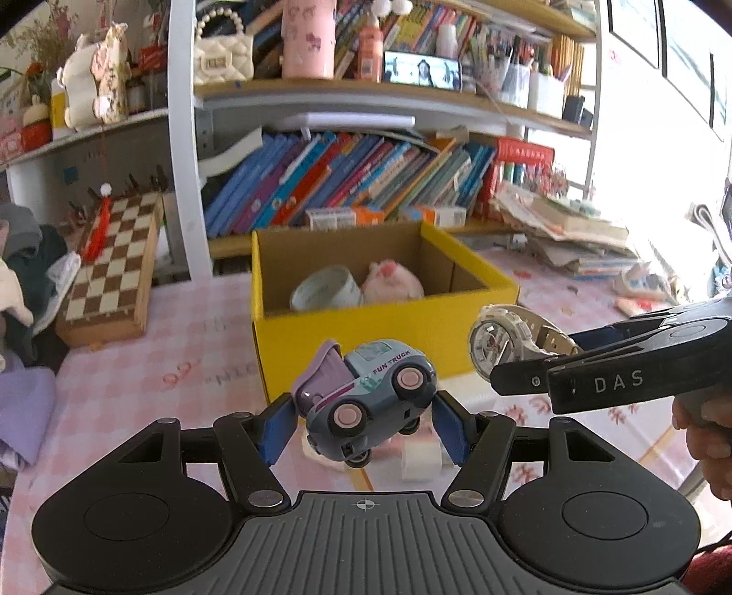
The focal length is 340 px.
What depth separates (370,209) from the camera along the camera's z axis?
25.20 inches

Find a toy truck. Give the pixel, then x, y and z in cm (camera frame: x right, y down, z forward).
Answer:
(370, 403), at (0.1, 3.1, 12.0)

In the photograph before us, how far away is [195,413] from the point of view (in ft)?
0.978

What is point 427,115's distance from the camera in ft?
2.408

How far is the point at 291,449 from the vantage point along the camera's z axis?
27.4 cm

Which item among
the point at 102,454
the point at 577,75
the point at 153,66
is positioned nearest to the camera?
the point at 102,454

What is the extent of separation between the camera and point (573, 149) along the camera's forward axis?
29.05 inches

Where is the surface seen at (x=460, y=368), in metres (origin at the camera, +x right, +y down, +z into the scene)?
(0.092, 0.052, 0.325)

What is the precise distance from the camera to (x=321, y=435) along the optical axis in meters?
0.119

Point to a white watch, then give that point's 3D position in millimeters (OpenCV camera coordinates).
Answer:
(505, 341), at (80, 15, 187)

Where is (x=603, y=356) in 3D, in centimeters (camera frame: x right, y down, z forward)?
(9.0, 1.5, 10.7)

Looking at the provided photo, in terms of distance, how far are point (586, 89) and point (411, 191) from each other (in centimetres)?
58.7

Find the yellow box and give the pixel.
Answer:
(366,333)

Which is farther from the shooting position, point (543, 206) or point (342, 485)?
point (543, 206)

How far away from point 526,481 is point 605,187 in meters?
0.861

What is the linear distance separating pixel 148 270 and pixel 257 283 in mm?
268

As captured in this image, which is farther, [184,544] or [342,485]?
[342,485]

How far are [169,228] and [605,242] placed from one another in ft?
2.765

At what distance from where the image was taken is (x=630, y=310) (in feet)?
1.588

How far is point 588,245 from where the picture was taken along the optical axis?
0.563 meters
